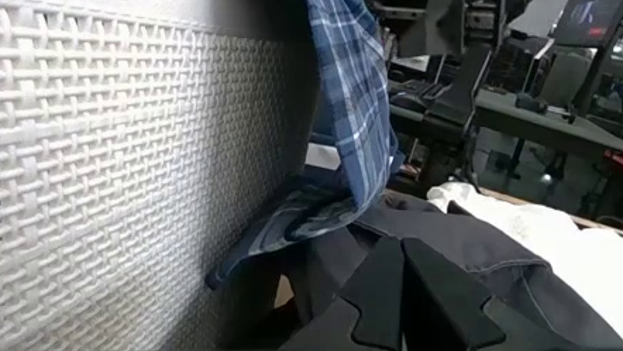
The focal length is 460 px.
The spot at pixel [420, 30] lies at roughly 0.39 m from the camera.
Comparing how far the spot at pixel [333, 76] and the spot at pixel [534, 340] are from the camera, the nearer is the spot at pixel [534, 340].
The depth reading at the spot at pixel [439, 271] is 0.08 m.
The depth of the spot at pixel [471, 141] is 0.71 m.
